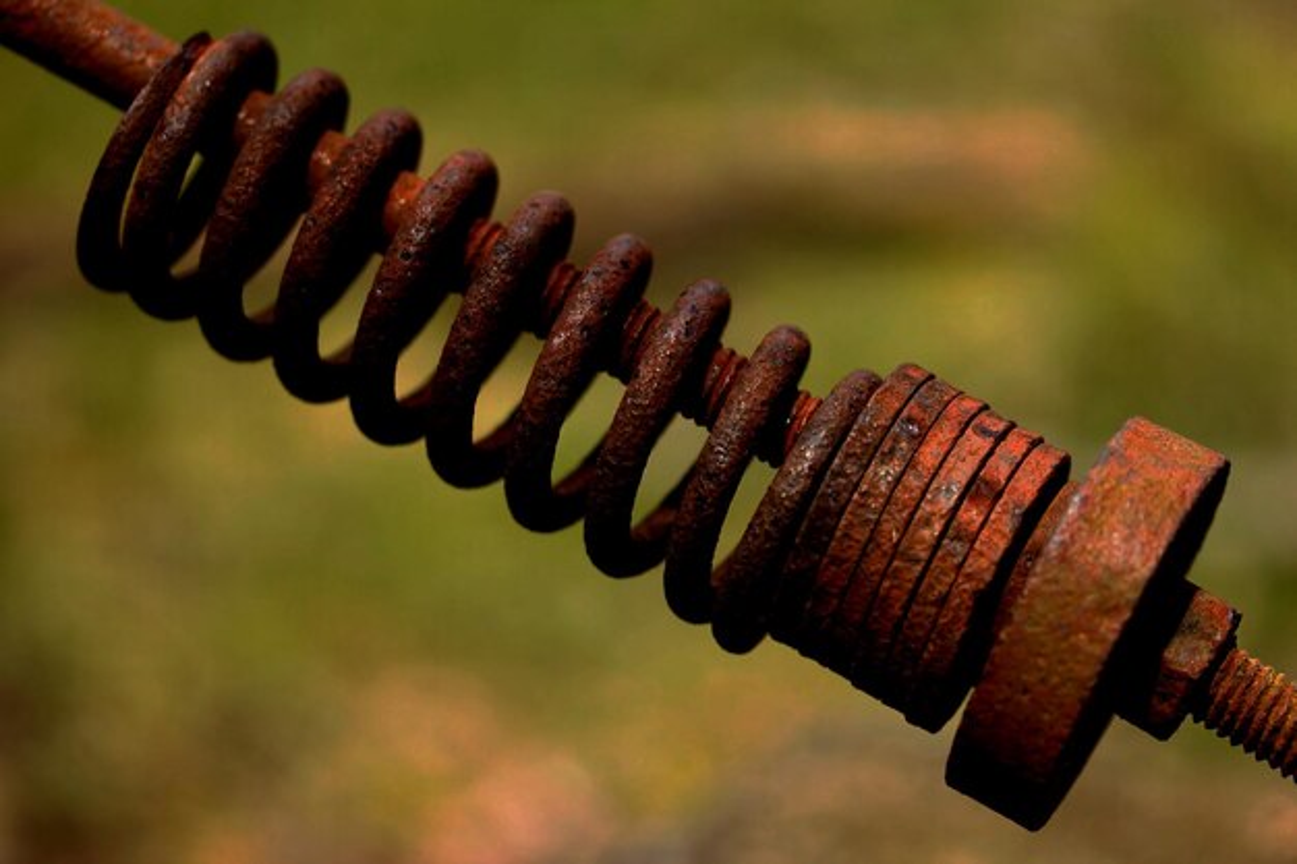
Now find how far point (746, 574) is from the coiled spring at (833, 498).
1.7 cm
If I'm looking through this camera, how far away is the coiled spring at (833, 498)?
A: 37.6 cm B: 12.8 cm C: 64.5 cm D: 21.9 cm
A
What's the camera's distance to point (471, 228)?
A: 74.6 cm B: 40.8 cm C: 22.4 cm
B
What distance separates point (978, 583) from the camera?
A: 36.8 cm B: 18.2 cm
A
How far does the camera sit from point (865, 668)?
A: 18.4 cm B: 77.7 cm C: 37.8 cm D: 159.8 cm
C
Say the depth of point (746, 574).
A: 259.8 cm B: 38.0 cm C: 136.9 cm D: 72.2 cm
B
